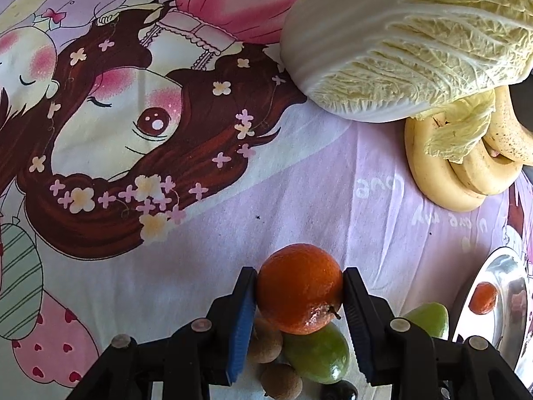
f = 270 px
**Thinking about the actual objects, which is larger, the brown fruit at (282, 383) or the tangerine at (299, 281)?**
tangerine

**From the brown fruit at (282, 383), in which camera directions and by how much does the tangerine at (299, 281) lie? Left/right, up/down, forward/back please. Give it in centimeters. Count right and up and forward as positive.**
0.9, 7.1, -2.7

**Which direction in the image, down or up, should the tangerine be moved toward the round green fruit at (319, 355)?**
down

